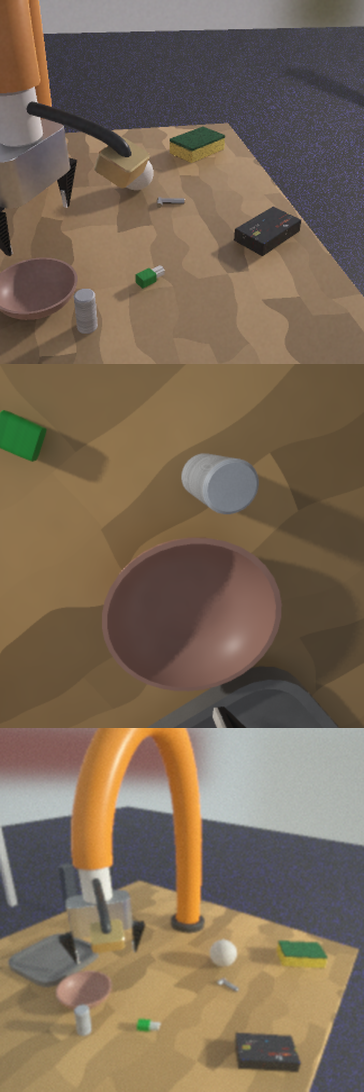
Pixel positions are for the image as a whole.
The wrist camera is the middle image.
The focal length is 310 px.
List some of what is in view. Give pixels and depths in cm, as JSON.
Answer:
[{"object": "plug", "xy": [8, 430], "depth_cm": 13.6}, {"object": "bowl", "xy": [191, 614], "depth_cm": 20.1}, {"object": "cylinder", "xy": [220, 482], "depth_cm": 13.3}]

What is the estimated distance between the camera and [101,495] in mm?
169

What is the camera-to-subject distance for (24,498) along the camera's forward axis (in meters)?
0.16

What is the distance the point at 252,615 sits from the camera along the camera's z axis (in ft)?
0.64

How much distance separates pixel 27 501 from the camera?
0.528 ft

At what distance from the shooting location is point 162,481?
0.17 metres

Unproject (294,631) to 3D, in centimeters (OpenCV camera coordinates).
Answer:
(6.7, 5.6, 22.5)

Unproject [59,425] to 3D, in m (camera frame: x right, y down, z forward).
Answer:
(-0.065, -0.063, 0.153)

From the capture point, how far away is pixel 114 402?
15.7 centimetres

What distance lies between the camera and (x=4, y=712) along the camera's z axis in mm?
203

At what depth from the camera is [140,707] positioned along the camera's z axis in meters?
0.22
